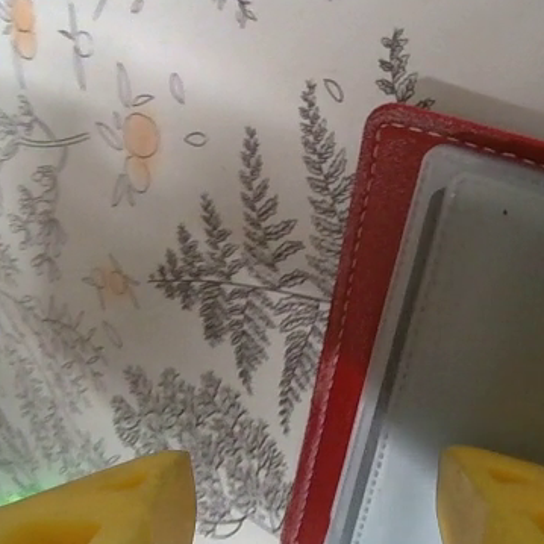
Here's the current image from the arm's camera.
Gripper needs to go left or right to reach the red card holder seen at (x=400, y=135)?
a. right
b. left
a.
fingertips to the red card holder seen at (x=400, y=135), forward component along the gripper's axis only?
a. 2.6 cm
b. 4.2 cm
a.
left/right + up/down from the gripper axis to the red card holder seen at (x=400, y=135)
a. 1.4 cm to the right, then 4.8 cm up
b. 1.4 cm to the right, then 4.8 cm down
a.
